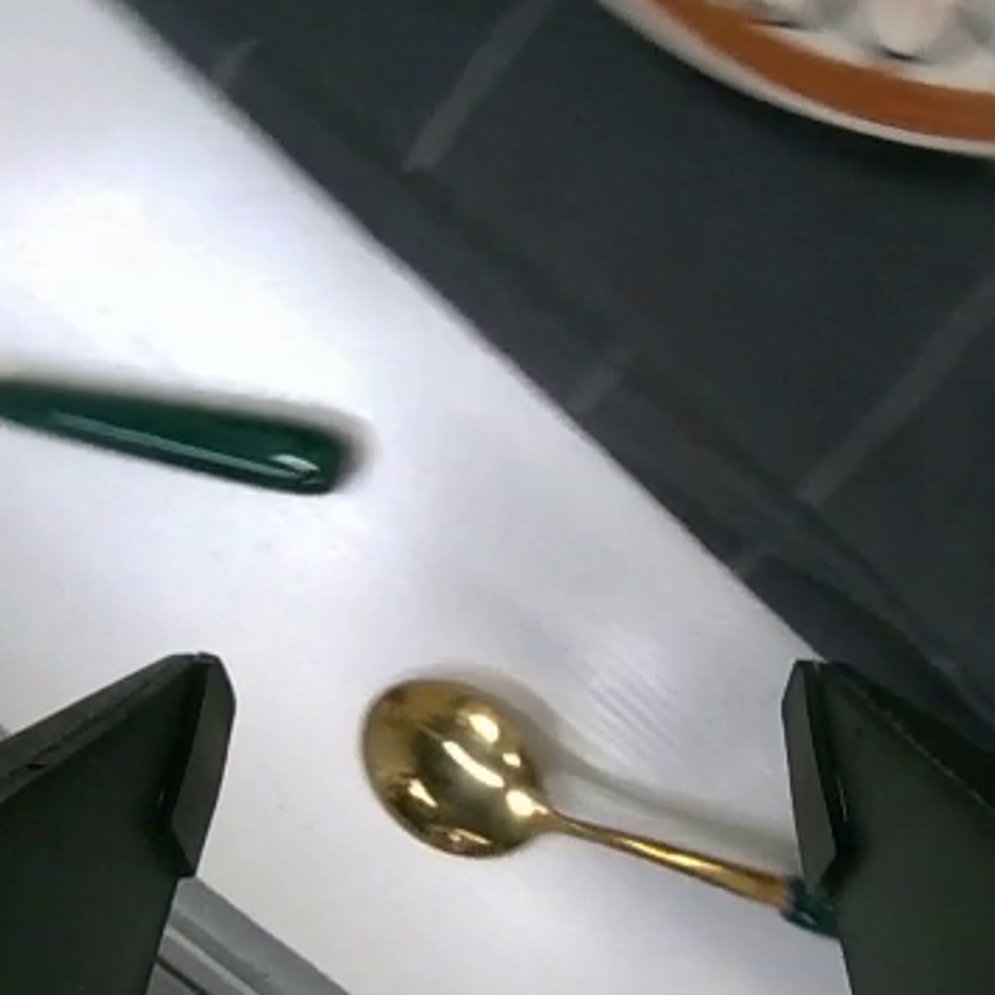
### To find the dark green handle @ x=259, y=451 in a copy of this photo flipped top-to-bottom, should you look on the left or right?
Left.

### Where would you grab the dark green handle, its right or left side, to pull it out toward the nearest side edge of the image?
Left.

